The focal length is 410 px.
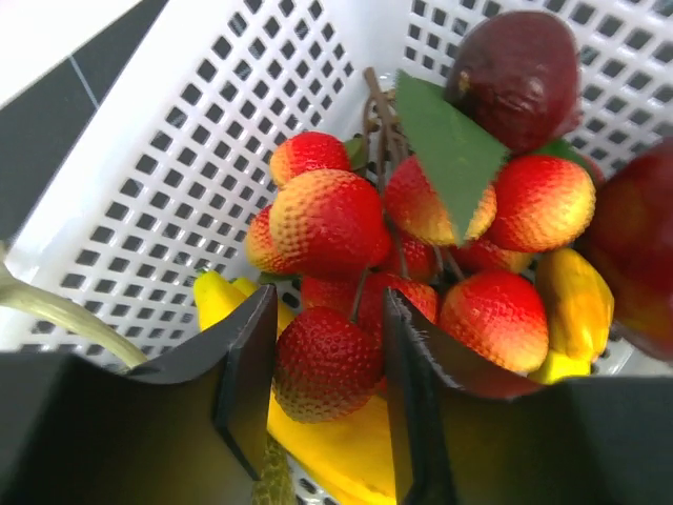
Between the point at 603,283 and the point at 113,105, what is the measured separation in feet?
0.595

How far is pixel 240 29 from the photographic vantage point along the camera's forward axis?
152mm

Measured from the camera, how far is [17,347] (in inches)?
5.73

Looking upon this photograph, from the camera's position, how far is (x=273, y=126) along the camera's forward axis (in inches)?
7.55

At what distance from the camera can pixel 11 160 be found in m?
0.268

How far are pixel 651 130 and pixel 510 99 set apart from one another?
68mm

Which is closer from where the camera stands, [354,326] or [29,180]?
[354,326]

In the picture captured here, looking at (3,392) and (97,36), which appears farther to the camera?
(97,36)

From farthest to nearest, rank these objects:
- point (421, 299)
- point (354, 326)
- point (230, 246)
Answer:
point (230, 246), point (421, 299), point (354, 326)

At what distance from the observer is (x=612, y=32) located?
0.493ft

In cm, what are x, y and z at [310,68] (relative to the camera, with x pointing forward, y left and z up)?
(19.2, 1.3, 8.6)

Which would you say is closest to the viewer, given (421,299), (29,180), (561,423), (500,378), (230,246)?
(561,423)

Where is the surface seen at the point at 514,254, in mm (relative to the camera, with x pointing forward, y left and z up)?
(161, -69, -1)

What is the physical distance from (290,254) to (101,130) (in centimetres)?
7.4

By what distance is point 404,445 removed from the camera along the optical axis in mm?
92

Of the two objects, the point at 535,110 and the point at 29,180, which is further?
the point at 29,180

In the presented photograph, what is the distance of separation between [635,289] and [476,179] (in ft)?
0.252

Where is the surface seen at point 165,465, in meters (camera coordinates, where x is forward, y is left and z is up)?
(0.056, 0.023, -0.029)

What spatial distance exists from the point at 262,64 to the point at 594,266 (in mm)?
153

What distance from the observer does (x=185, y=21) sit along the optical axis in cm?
13.7

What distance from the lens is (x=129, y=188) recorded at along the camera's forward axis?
0.489ft

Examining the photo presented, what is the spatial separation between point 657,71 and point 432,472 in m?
0.163

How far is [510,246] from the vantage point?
15.4cm
